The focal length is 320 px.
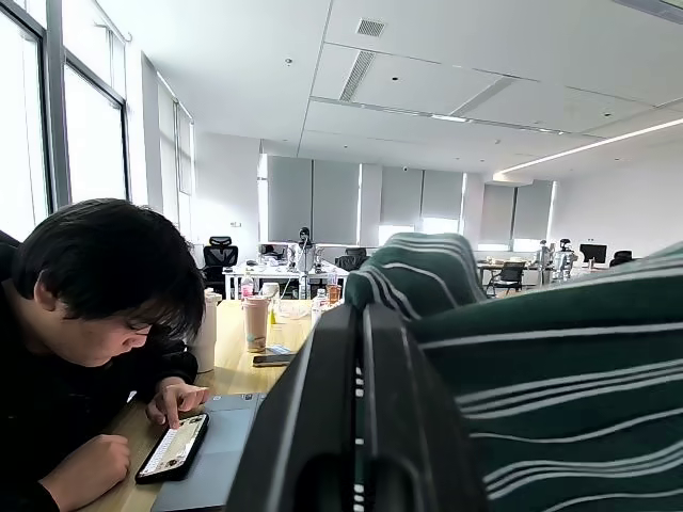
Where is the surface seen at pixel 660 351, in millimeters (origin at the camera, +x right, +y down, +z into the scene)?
(96, 23, 99)

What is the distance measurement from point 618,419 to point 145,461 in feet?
2.049

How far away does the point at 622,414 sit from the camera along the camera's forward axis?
100 mm

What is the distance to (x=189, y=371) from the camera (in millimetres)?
759

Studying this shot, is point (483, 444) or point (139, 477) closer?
point (483, 444)

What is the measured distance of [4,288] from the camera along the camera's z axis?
0.446 m

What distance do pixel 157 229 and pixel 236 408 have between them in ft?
1.327

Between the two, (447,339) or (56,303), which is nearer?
(447,339)

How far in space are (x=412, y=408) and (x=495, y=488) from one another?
0.075m

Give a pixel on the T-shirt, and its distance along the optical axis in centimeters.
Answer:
(534, 405), 10.3 centimeters

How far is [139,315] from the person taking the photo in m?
0.430

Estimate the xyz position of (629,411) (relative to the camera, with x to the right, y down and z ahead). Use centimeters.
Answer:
(8.7, 4.1, 10.0)

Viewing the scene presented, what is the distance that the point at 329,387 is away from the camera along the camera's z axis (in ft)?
0.205

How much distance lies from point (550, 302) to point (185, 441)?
2.070 ft

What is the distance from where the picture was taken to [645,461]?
9.8cm

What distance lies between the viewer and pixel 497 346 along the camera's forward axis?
0.102m

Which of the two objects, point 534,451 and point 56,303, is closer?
point 534,451

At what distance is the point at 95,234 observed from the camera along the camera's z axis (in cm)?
40.3
